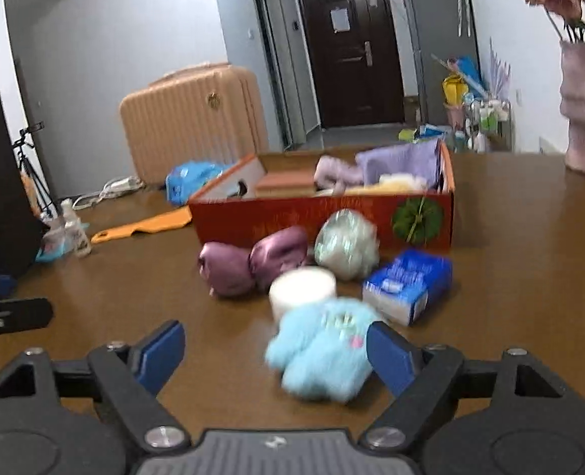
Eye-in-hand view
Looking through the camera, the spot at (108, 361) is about 8.2 centimeters away.
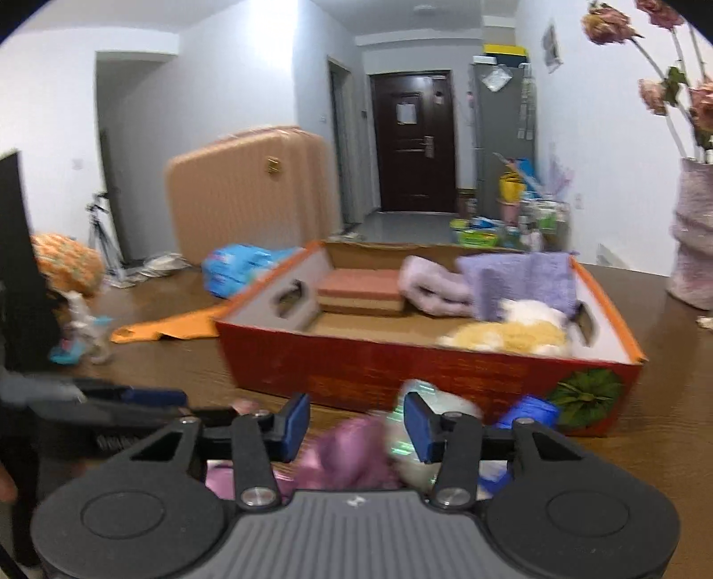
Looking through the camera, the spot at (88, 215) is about 185.1 centimeters away.
